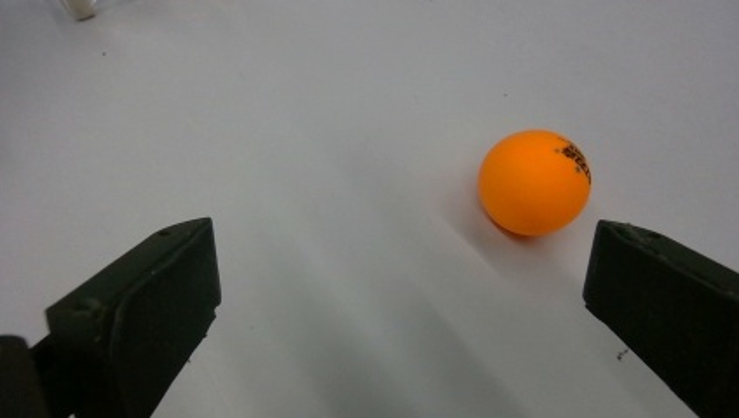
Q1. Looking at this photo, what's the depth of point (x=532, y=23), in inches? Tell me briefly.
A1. The range from the camera to point (x=532, y=23) is 9 in.

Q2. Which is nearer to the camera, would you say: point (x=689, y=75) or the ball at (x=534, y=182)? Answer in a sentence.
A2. Out of point (x=689, y=75) and the ball at (x=534, y=182), closest to the camera is the ball at (x=534, y=182).

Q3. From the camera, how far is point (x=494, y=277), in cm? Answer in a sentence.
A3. From where the picture was taken, point (x=494, y=277) is about 14 cm away.

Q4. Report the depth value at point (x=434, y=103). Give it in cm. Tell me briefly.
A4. The distance from the camera to point (x=434, y=103) is 19 cm.

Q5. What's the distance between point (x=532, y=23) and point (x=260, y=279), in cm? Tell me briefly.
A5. The distance separating point (x=532, y=23) and point (x=260, y=279) is roughly 21 cm.

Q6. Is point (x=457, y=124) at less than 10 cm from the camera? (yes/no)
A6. no

